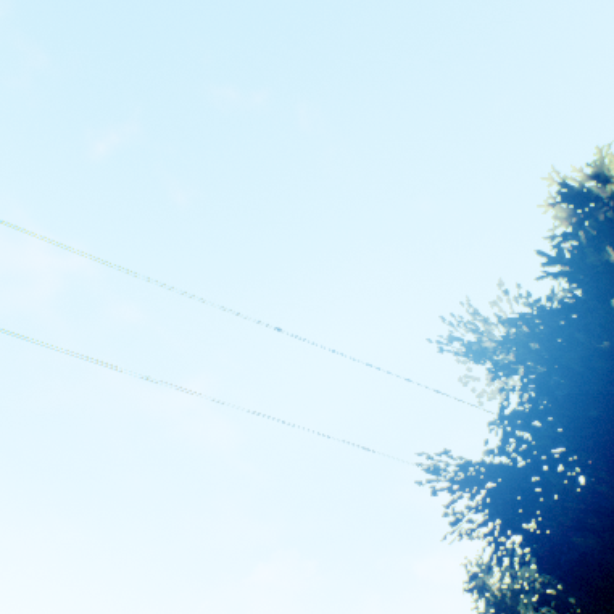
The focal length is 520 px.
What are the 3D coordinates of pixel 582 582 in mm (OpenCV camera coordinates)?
(4537, 4567, 7710)

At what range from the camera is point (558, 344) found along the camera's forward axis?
18.6 ft

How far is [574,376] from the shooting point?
4.15 metres

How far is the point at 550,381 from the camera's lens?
31.7 feet

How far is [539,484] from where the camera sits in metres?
7.57

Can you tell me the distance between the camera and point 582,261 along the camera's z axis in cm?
503

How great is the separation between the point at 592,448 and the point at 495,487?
4848 mm

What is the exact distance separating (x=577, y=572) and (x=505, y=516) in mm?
1562

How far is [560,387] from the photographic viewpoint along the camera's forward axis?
4.21 m

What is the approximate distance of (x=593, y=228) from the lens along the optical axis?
5265mm

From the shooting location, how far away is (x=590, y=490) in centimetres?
452

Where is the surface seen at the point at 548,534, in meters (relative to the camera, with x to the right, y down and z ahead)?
(4.36, 4.14, 8.60)

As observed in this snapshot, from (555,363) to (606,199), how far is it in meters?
2.47

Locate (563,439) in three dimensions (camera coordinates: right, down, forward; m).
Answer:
(2.42, 1.27, 4.63)

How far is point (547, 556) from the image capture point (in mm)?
8977
